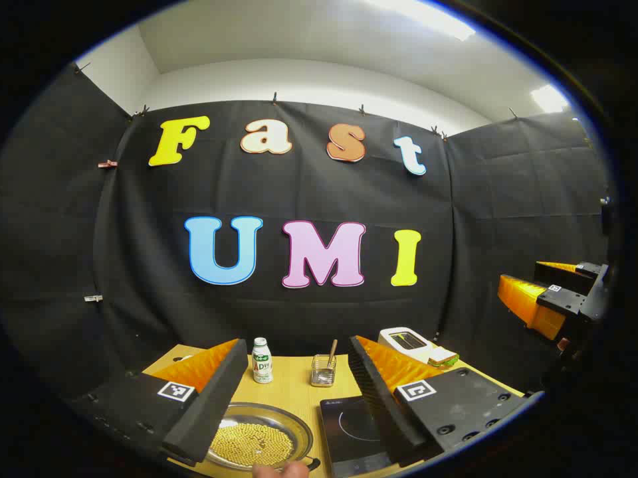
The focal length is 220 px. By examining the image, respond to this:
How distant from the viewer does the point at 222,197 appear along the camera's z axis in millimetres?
820

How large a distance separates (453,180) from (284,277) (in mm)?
1081

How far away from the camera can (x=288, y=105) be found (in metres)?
0.89

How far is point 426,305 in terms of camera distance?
92.8 centimetres

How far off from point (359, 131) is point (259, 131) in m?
0.49

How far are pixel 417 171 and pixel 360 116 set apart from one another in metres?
0.45

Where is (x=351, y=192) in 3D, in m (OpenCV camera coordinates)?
(0.145, -0.233, 0.909)

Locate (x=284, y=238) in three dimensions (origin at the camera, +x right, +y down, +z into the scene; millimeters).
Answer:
(-137, -5, 849)

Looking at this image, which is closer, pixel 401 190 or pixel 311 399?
pixel 311 399

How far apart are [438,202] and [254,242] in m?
0.93

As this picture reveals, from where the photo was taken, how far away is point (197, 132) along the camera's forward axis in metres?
0.81

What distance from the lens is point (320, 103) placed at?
94.0cm

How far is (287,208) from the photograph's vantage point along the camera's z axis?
2.817ft

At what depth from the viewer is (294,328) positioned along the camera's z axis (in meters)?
0.83

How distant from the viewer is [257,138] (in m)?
0.86

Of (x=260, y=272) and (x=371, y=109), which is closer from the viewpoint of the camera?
(x=260, y=272)

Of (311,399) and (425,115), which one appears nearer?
(311,399)
